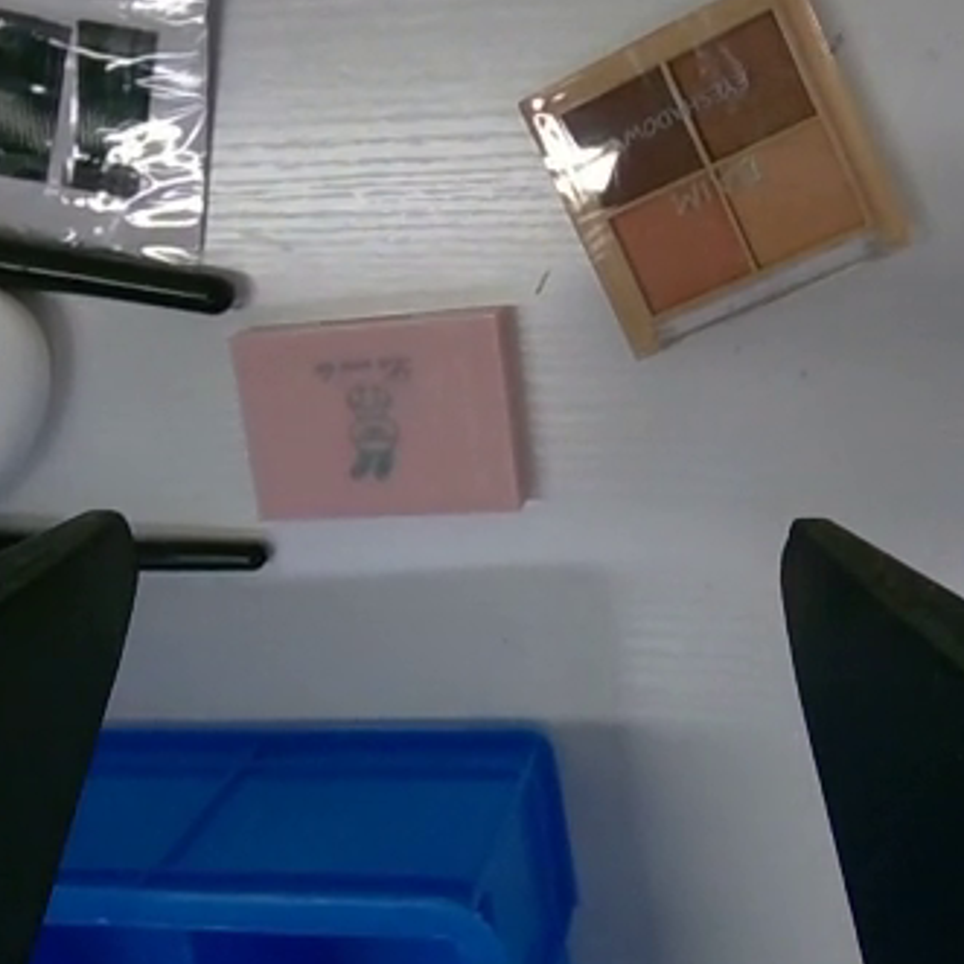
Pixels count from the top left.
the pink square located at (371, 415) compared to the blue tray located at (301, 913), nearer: the blue tray
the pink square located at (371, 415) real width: 5 centimeters
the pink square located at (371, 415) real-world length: 7 centimeters
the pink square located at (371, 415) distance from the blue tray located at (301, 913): 12 centimeters
